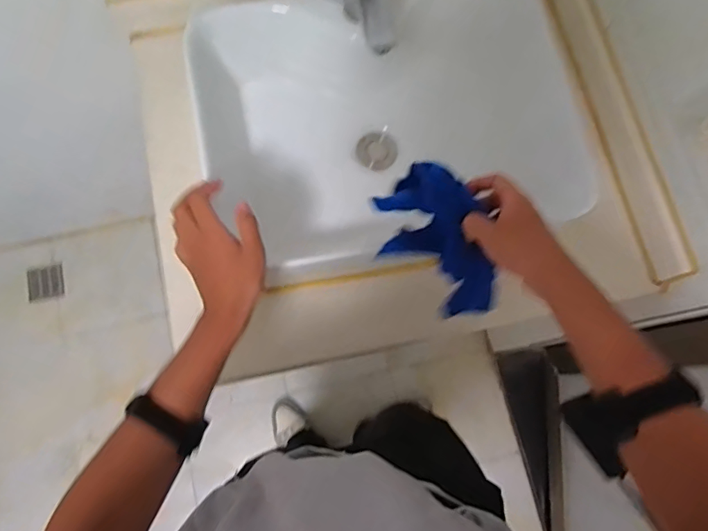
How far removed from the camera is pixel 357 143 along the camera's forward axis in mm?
747

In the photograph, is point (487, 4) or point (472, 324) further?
point (472, 324)

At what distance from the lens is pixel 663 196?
2.334 ft

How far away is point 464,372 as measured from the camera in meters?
1.43

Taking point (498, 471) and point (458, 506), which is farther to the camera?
point (498, 471)

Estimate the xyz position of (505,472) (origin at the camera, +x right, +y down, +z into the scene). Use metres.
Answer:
(0.424, 0.582, 1.411)

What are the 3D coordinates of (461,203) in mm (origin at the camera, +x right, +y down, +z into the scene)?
(104, -60, 496)

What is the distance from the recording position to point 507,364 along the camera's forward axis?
1429mm

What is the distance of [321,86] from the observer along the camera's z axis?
0.70 meters

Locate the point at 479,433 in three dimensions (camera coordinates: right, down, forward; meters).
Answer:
(0.353, 0.476, 1.420)

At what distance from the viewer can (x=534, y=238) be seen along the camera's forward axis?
1.463 ft

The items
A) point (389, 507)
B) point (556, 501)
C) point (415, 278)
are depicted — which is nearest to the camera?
point (389, 507)

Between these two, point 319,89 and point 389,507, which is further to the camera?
point 319,89

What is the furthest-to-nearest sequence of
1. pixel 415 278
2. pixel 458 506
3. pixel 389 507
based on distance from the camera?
1. pixel 415 278
2. pixel 458 506
3. pixel 389 507

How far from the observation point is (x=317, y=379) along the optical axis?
138.0 cm

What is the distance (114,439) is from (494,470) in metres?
1.24

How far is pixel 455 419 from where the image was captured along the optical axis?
1.42m

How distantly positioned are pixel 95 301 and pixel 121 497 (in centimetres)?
119.5

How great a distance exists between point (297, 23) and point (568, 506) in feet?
4.22

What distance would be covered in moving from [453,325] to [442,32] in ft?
2.87

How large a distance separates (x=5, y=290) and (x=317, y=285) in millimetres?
1208

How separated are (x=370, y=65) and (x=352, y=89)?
0.131 feet

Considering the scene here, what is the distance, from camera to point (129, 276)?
4.745 ft
